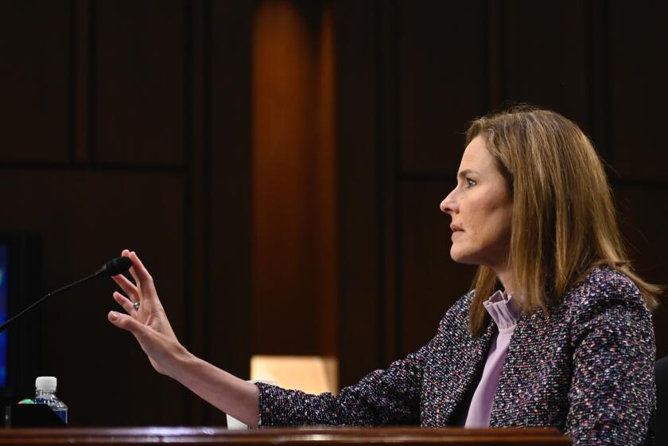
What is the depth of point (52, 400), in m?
4.211
